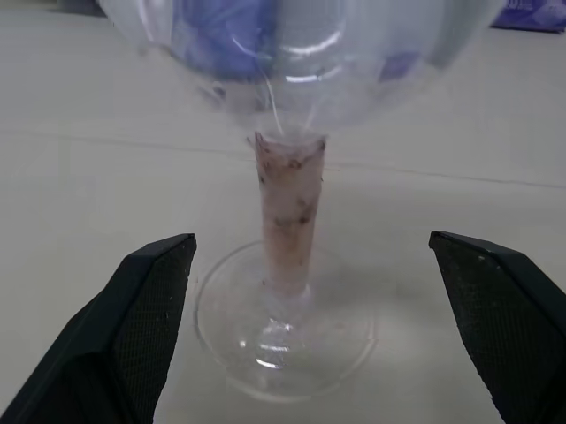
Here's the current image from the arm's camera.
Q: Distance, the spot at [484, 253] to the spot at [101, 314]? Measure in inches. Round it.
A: 3 in.
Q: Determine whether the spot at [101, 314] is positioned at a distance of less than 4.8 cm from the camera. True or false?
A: False.
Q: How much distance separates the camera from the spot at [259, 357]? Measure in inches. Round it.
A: 5 in.
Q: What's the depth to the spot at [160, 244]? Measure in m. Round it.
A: 0.09 m.
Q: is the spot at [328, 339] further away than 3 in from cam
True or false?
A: True.
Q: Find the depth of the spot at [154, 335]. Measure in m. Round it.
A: 0.07 m.
